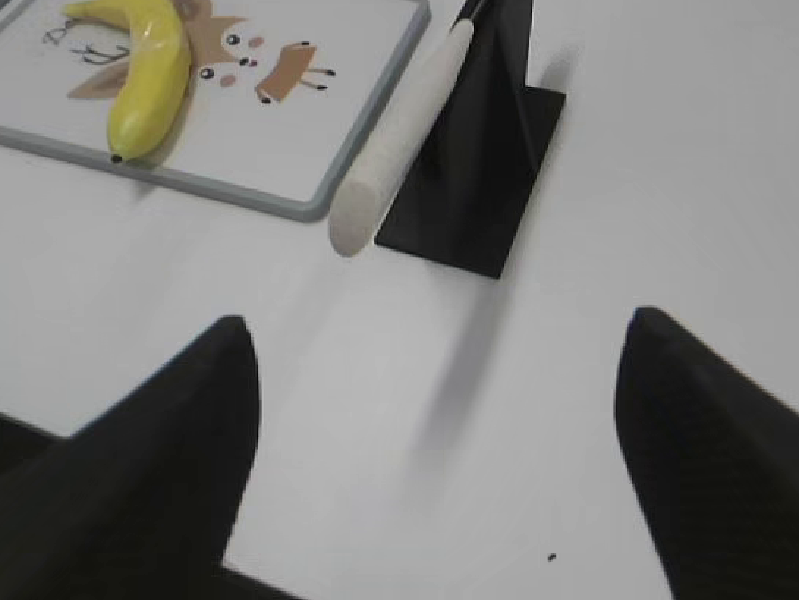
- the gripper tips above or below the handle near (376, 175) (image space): Below.
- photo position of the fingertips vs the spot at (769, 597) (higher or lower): Higher.
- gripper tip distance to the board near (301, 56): 431 mm.
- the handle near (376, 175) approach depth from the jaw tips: 155 mm.
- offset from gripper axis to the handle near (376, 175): Left 22 mm and down 23 mm.
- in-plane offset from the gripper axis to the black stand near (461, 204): Right 15 mm and down 83 mm.
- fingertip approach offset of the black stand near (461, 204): 265 mm.
